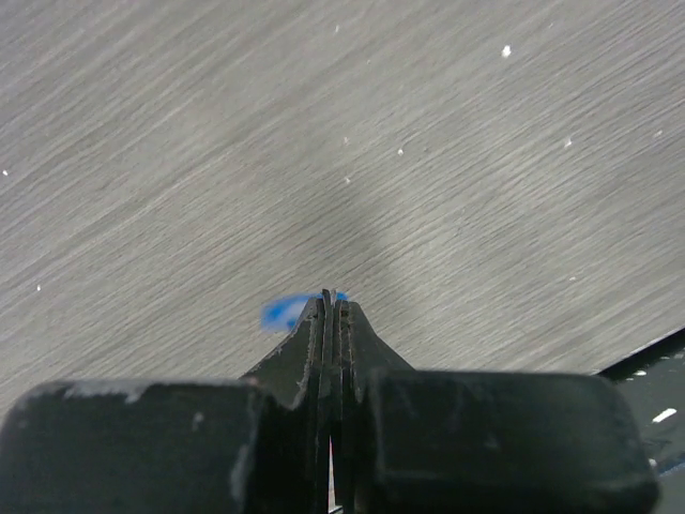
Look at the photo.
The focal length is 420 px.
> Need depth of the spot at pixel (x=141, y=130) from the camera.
The depth is 24.7cm.
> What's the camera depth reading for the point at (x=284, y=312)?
25.2cm from the camera.
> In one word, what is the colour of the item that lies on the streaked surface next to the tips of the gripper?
Blue
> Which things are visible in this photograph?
A dark gripper, a blue item, a grey streaked surface, small white specks and part of a shiny black object are visible.
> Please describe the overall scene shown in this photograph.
The photograph looks onto a grey, streaked surface scattered with small white specks. A dark gripper enters from the bottom edge, with its fingers close together near a partly hidden blue item. A shiny black object is partly visible in the lower right corner.
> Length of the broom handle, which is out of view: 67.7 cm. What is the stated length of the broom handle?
The stated length of the broom handle is 67.7 cm.
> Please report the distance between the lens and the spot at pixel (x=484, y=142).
Roughly 23.7cm.
